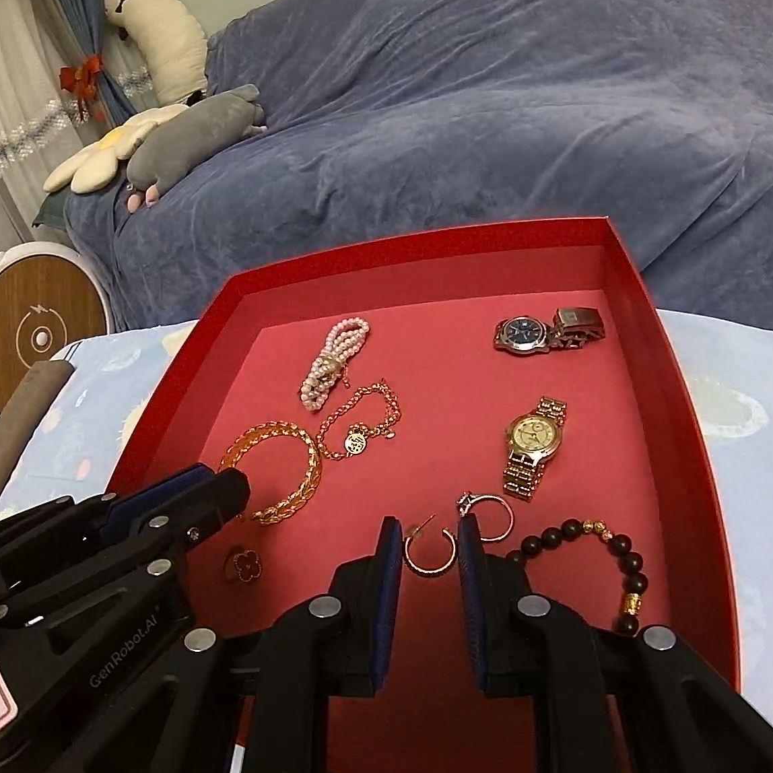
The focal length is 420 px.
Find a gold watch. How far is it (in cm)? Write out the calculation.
Location: (534, 436)
Endpoints: (506, 433), (551, 457)
Size in the image = √((551 − 506)² + (457 − 433)²) = 51 px
True size ≈ 2.1 cm
Depth = focal length × true size ÷ size in the image = 420 × 2.1 ÷ 51 = 17.3 cm
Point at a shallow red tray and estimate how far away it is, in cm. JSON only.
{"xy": [433, 293], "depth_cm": 24.3}
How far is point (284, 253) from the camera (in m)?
0.714
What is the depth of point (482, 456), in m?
0.177
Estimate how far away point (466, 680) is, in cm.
12.3
